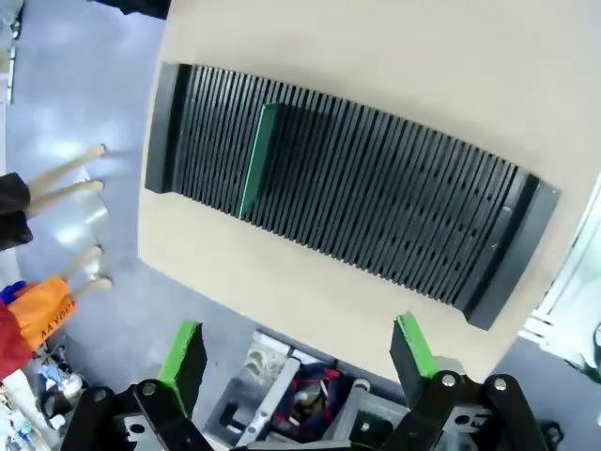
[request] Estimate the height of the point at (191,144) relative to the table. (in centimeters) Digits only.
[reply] 1.8
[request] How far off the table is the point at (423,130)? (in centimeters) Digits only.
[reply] 2.0
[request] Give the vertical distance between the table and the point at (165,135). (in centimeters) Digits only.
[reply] 4.0
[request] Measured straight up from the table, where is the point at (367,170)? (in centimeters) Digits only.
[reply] 1.8
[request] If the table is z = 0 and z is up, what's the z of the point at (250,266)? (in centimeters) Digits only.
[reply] 0.0
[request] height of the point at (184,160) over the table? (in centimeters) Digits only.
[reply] 1.8
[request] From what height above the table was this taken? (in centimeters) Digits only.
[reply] 38.4
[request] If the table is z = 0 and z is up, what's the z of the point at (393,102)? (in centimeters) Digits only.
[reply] 0.0
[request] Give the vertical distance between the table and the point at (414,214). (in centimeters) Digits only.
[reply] 2.0
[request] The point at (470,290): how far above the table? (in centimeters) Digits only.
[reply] 2.3
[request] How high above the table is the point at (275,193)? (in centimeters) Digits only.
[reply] 1.6
